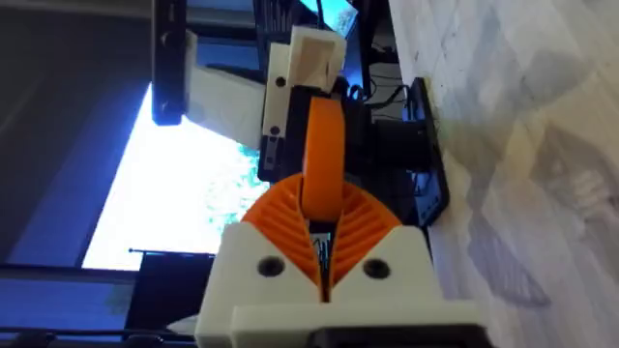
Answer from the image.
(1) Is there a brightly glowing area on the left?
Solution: Yes, a large bright white area glows on the left.
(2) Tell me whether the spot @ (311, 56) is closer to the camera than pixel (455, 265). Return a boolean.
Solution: true
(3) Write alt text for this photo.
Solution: A sideways view past white and orange gripper parts toward a pale tabletop, dark equipment and a bright glowing area.
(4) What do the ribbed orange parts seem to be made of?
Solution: They seem to be made of plastic or a rubbery material.
